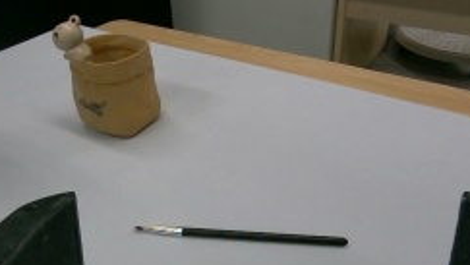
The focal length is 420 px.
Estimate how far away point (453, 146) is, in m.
0.36
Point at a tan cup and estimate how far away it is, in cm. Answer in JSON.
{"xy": [113, 78], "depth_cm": 36.8}
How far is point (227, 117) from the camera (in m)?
0.43
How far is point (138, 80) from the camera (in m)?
0.38
